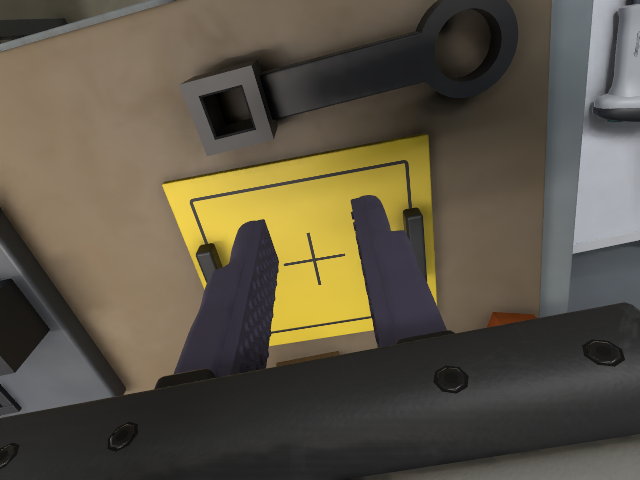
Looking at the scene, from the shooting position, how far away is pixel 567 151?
236mm

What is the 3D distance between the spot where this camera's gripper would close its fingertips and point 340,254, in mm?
100

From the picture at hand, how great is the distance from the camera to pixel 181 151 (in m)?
0.22

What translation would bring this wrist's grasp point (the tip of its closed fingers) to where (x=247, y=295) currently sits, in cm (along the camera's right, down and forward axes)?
(-1.7, 1.8, -4.3)

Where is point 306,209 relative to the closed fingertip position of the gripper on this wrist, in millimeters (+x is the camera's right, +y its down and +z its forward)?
(-5, -15, 83)

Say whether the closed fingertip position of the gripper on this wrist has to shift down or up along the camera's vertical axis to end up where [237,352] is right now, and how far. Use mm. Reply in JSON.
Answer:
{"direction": "down", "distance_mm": 29}

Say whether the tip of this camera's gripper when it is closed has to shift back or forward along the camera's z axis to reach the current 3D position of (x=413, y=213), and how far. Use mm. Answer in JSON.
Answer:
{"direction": "forward", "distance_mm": 76}

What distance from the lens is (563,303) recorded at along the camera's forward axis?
0.29 meters

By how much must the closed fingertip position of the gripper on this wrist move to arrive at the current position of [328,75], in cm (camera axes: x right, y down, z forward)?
(0.7, -7.5, 3.9)

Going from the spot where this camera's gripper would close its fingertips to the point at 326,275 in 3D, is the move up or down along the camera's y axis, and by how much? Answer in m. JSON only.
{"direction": "down", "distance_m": 0.026}

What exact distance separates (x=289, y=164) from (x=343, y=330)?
0.412 feet

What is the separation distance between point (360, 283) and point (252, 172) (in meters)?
0.10

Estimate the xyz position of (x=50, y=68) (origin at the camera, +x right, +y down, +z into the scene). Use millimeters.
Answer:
(-134, -85, 200)

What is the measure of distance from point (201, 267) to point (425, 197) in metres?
0.14

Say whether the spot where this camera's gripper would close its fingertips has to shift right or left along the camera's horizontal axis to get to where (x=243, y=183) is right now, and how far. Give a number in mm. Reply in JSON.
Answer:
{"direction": "left", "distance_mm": 41}

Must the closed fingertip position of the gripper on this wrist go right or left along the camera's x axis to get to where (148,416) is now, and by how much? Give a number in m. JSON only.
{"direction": "left", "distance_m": 0.025}

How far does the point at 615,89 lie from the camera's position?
65.0 cm

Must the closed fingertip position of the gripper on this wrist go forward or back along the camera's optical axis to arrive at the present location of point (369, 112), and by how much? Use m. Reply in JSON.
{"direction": "forward", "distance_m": 0.061}

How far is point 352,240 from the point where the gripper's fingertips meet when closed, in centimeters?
9.6

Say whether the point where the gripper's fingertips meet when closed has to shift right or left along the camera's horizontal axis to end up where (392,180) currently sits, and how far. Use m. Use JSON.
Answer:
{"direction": "right", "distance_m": 0.044}
